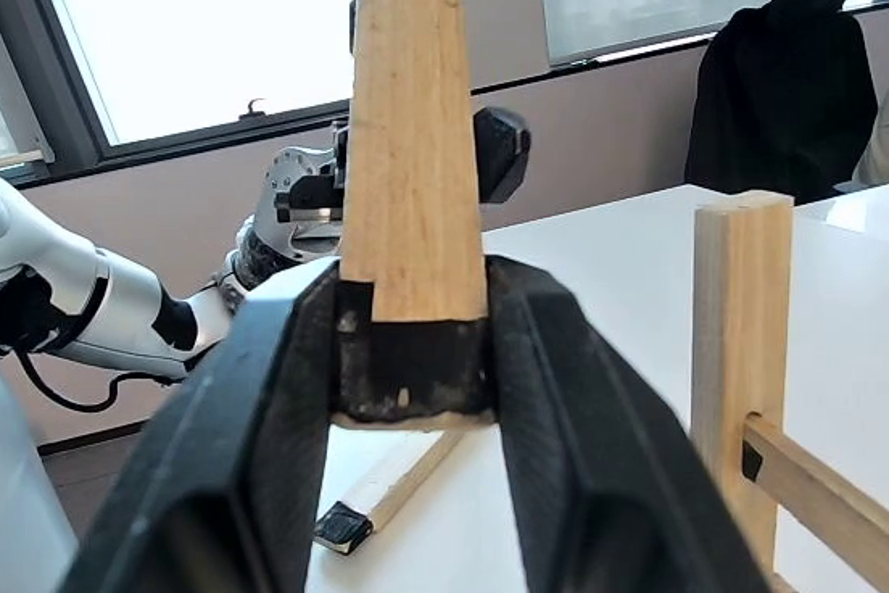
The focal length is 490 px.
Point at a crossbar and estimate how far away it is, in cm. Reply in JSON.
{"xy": [833, 498], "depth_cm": 17.3}
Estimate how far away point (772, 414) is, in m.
0.207
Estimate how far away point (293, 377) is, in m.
0.070
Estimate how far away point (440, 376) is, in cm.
8.6
